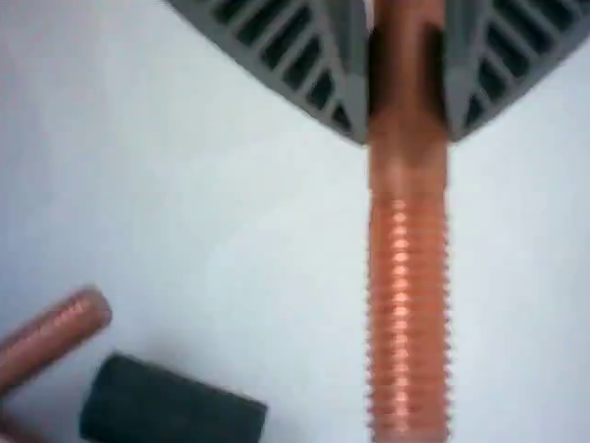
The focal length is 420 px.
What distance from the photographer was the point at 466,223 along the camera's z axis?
219 mm

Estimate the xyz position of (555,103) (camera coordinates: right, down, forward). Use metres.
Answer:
(0.124, -0.056, 0.200)

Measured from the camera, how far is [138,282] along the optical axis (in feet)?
0.815

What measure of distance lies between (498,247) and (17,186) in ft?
0.885

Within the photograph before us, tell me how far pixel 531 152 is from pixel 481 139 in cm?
2.5

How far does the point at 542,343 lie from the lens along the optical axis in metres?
0.232

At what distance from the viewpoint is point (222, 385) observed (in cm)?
26.1

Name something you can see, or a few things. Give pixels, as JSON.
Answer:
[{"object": "bolt", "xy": [408, 278]}]

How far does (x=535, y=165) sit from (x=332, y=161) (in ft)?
0.328

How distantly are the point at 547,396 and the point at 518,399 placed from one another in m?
0.016

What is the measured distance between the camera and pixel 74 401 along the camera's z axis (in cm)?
27.9

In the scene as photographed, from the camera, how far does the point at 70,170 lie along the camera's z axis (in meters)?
0.236

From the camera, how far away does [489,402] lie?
245 mm

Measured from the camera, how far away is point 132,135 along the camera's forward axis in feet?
0.746

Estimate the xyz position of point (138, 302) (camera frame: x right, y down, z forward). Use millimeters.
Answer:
(-93, 48, 251)
